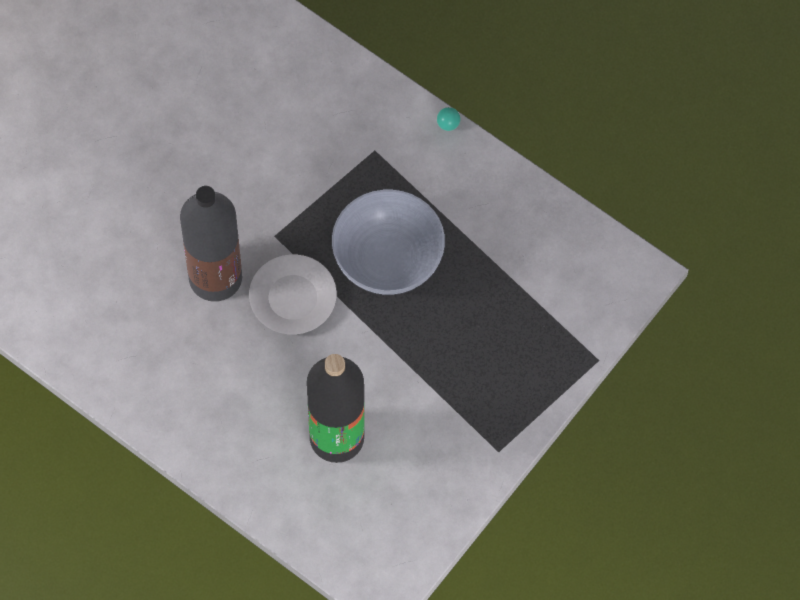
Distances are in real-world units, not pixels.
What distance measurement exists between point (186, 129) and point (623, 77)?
1.402 metres

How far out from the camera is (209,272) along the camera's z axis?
4.479 meters

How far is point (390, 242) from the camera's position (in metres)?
4.626

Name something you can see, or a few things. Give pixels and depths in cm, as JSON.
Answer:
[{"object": "ball", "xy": [448, 119], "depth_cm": 468.1}]

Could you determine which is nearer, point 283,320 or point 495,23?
point 283,320

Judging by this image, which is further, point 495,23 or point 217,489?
point 495,23

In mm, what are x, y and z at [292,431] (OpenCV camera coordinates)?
(-172, 211, 4495)

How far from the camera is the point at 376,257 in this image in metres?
4.615

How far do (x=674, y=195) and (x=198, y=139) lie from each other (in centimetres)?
136.1

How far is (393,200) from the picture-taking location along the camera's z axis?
4.612 metres

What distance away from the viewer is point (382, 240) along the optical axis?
4627 mm

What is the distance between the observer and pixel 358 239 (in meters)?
4.620

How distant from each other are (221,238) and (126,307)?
11.25 inches

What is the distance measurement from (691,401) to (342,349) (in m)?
1.201

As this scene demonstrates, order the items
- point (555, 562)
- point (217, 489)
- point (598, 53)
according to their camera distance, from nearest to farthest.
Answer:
point (217, 489)
point (555, 562)
point (598, 53)

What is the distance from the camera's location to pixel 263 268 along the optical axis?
459.2cm

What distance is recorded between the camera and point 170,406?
177.56 inches

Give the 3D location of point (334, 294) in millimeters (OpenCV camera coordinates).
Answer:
(-107, -9, 4574)
